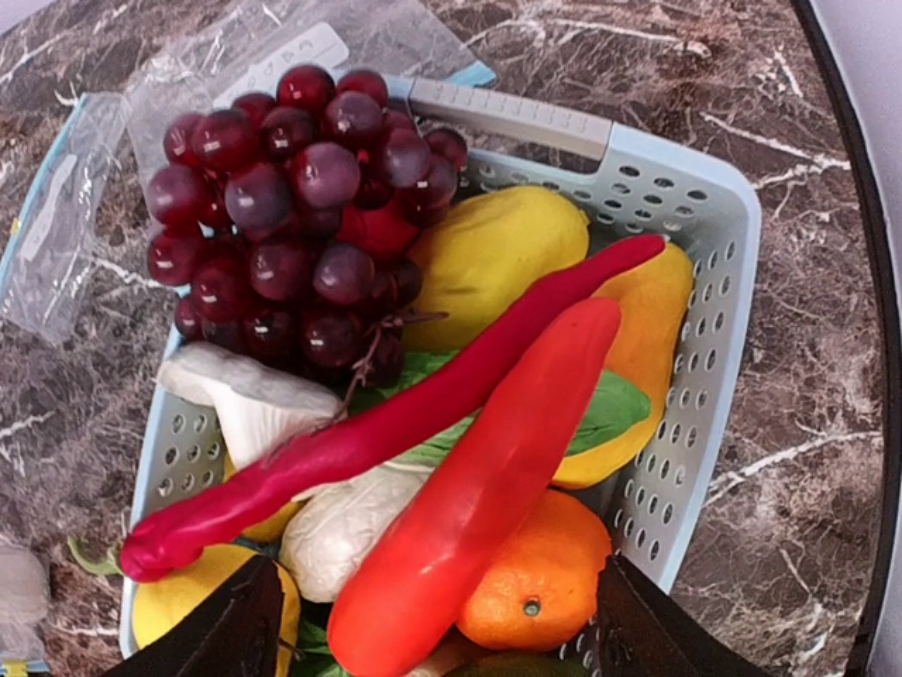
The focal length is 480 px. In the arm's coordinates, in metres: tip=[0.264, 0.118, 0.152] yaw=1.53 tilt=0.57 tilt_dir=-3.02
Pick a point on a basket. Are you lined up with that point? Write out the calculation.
Basket: at (653, 184)
Going straight down, the gripper lands at: (455, 531)
Offset right in the image ≈ 0.079 m
Offset up in the image ≈ 0.123 m
Image right, in the arm's axes = (cos(yaw), sin(yaw)) = (cos(1.53), sin(1.53)) = (0.041, 0.999)
Image up, in the arm's axes = (-sin(yaw), cos(yaw)) = (-0.999, 0.041)
Move = offset right × image right + offset up × image up = 0.079 × (0.041, 0.999) + 0.123 × (-0.999, 0.041) = (-0.120, 0.084) m
New position = tip + move = (0.264, 0.118) + (-0.120, 0.084) = (0.144, 0.202) m
Length of the move = √((-0.120)² + 0.084²) = 0.146 m
Lined up (within 0.02 m)? 0.146 ≥ 0.02, so no
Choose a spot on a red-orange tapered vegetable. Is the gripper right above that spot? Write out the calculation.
Red-orange tapered vegetable: at (399, 605)
Going straight down, the gripper lands at: (455, 531)
Offset right in the image ≈ -0.020 m
Offset up in the image ≈ -0.031 m
Image right, in the arm's axes = (cos(yaw), sin(yaw)) = (cos(1.53), sin(1.53)) = (0.041, 0.999)
Image up, in the arm's axes = (-sin(yaw), cos(yaw)) = (-0.999, 0.041)
Move = offset right × image right + offset up × image up = -0.020 × (0.041, 0.999) + (-0.031) × (-0.999, 0.041) = (0.030, -0.021) m
New position = tip + move = (0.264, 0.118) + (0.030, -0.021) = (0.294, 0.097) m
Length of the move = √(0.030² + (-0.021)²) = 0.037 m
Lined up (within 0.02 m)? 0.037 ≥ 0.02, so no
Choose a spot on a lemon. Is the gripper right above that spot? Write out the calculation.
Lemon: at (167, 600)
Going straight down, the gripper lands at: (455, 531)
Offset right in the image ≈ -0.115 m
Offset up in the image ≈ -0.043 m
Image right, in the arm's axes = (cos(yaw), sin(yaw)) = (cos(1.53), sin(1.53)) = (0.041, 0.999)
Image up, in the arm's axes = (-sin(yaw), cos(yaw)) = (-0.999, 0.041)
Move = offset right × image right + offset up × image up = -0.115 × (0.041, 0.999) + (-0.043) × (-0.999, 0.041) = (0.038, -0.117) m
New position = tip + move = (0.264, 0.118) + (0.038, -0.117) = (0.302, 0.001) m
Length of the move = √(0.038² + (-0.117)²) = 0.123 m
Lined up (within 0.02 m)? 0.123 ≥ 0.02, so no
